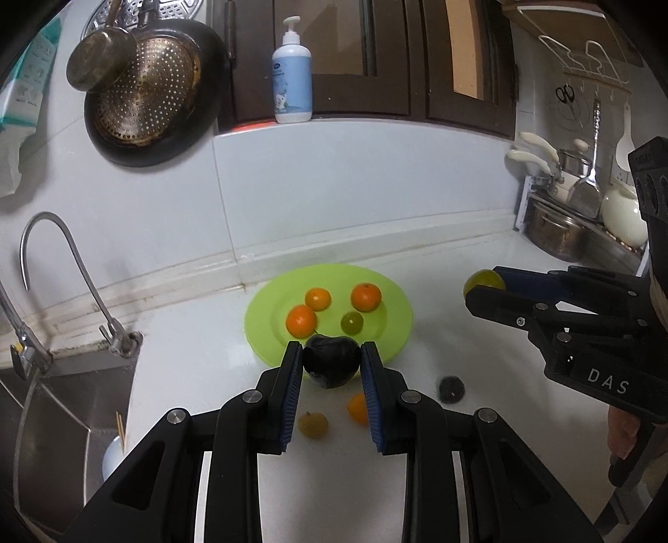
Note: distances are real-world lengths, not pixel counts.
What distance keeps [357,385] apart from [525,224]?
645 millimetres

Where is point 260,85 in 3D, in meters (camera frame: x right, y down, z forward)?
(-0.113, -0.318, 0.310)

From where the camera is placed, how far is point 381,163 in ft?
1.280

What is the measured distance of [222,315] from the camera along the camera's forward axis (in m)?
0.355

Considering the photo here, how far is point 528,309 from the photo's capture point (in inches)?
3.83

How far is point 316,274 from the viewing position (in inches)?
15.87

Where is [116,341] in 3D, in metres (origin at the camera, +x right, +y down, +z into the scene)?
(-0.317, 0.086, 0.273)

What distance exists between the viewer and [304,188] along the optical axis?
1.233 ft

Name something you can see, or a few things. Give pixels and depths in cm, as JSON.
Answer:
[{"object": "yellow-green fruit", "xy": [484, 279], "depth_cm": 13.6}, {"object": "orange", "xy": [358, 407], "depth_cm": 21.1}, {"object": "green plate", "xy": [388, 334], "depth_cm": 29.6}, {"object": "counter", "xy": [459, 347], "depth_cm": 28.7}, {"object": "yellow-brown fruit", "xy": [312, 424], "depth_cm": 20.1}, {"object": "dark fruit", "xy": [331, 361], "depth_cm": 11.1}]

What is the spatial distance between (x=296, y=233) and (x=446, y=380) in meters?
0.312

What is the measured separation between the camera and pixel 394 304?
1.106 ft

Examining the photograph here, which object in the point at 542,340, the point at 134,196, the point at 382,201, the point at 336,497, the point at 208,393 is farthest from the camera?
the point at 382,201

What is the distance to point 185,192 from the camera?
0.313 metres

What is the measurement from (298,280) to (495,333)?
30.2 centimetres

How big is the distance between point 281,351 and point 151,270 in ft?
0.893

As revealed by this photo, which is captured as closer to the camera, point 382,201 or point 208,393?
point 208,393

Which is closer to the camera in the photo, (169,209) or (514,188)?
(169,209)

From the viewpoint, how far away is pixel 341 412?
0.231 metres
